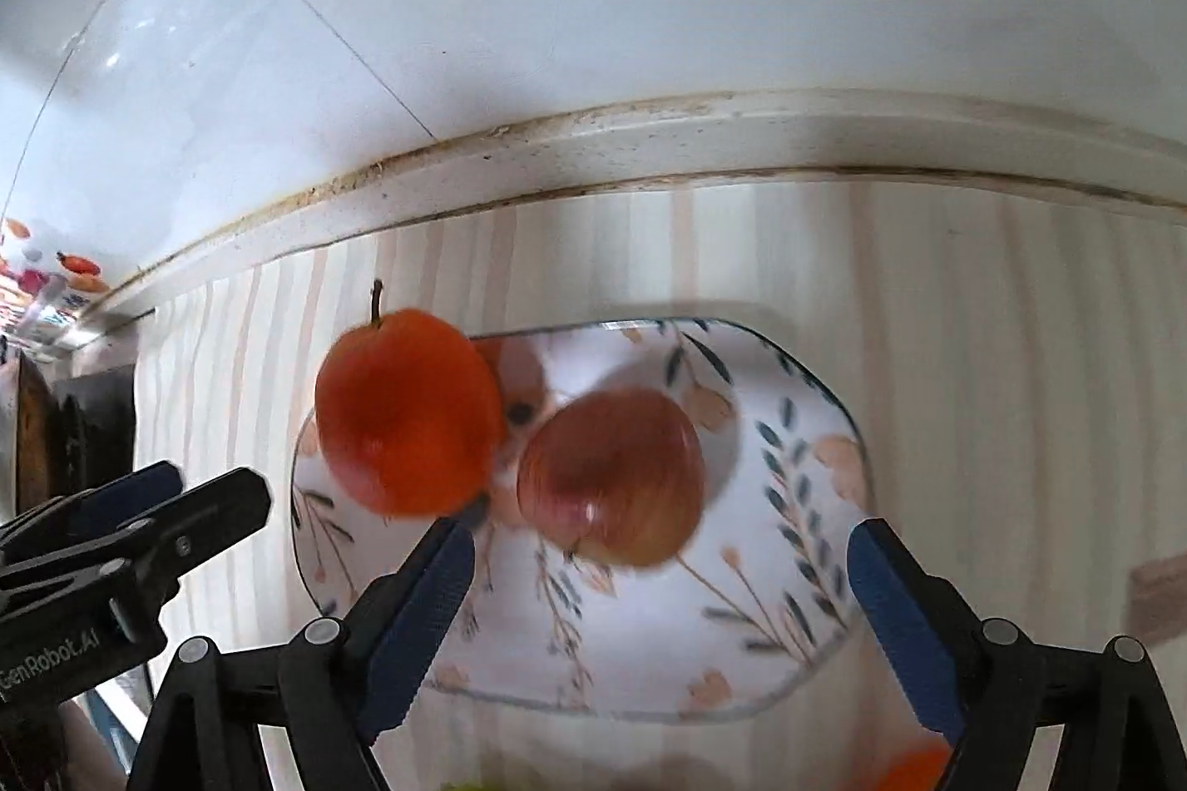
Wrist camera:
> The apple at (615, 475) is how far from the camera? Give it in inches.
6.2 in
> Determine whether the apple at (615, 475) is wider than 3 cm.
Yes
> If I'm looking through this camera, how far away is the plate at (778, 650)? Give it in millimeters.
176 mm
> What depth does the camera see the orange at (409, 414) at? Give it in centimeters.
16.2 cm
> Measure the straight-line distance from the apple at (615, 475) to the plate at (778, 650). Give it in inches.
3.8 in
